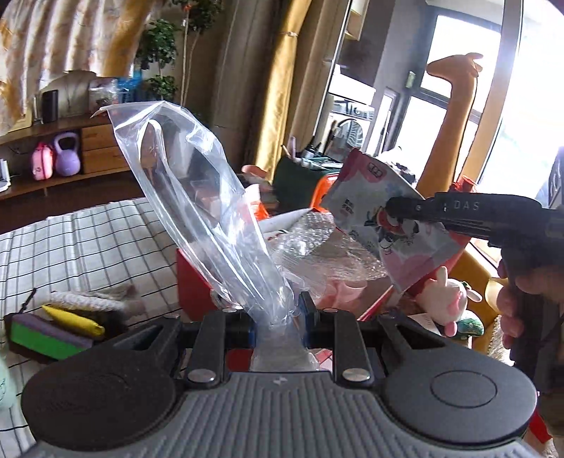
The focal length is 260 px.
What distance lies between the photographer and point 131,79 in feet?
4.29

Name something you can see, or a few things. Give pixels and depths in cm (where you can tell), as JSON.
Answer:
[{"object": "pouch", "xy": [390, 221], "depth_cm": 23.1}, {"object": "clear plastic bag", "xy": [201, 211]}, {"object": "red box", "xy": [197, 282]}, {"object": "checked tablecloth", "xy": [88, 247], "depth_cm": 41.2}]

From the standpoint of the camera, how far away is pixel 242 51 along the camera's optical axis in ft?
4.53

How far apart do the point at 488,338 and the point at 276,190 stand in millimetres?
934

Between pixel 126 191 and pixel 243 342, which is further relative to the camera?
pixel 126 191

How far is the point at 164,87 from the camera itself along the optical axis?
1.40 metres

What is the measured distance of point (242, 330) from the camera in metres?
0.09

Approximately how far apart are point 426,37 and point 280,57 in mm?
2015

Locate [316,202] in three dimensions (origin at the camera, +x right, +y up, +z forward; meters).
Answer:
(0.086, 0.075, 0.603)

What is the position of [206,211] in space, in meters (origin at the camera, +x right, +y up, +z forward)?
(-0.034, 0.011, 0.122)

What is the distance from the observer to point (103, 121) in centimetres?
119.6

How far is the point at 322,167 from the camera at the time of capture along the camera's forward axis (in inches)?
23.23

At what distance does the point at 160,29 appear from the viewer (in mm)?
1072

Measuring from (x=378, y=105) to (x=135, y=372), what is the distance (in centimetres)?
269.5

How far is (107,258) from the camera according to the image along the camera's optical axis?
40.6cm

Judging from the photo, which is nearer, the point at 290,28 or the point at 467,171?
the point at 467,171

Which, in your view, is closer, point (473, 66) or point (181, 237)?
point (181, 237)

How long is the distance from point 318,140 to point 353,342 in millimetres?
1914
